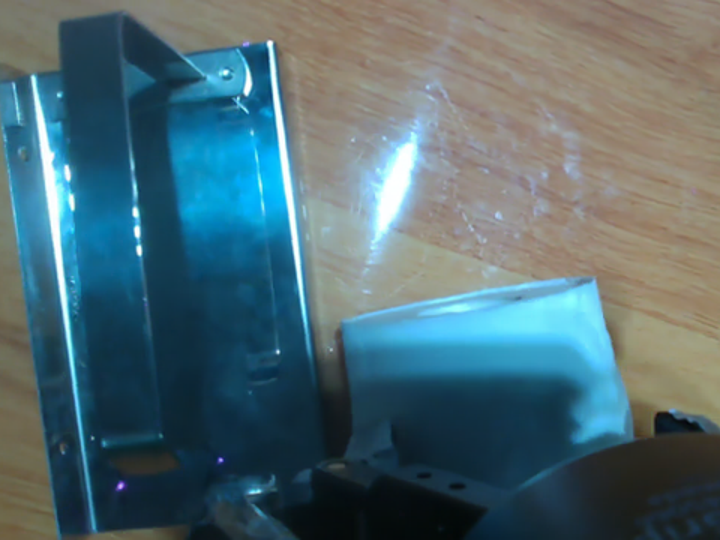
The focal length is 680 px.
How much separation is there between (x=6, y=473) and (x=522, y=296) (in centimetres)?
21.4

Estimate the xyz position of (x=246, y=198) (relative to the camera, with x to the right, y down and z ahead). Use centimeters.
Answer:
(-4.4, -2.8, 27.1)

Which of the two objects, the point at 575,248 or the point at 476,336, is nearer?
the point at 476,336

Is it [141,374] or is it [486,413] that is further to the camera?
[486,413]

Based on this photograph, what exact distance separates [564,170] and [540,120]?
0.074 feet

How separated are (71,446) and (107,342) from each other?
10.5 cm

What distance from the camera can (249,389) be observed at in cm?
27.1

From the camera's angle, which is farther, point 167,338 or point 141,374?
point 167,338

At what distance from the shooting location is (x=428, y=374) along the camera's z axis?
0.832 feet

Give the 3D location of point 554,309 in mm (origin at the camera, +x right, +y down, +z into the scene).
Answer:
(73, 15, 250)

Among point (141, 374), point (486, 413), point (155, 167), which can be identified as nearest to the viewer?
point (141, 374)

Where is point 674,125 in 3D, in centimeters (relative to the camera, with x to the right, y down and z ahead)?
(13.0, -6.0, 27.6)

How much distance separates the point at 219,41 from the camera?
276 mm

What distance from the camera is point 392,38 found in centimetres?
27.6

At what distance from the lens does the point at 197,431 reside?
271mm

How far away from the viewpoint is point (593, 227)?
0.904ft

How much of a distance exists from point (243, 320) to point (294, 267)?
0.029 m

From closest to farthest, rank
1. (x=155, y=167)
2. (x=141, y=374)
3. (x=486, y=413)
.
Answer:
(x=141, y=374) < (x=486, y=413) < (x=155, y=167)

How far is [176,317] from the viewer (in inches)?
10.68

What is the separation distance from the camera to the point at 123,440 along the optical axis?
0.191 m

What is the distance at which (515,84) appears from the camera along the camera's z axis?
0.906ft

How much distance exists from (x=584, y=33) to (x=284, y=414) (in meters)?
0.197

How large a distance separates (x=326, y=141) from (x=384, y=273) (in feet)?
0.191
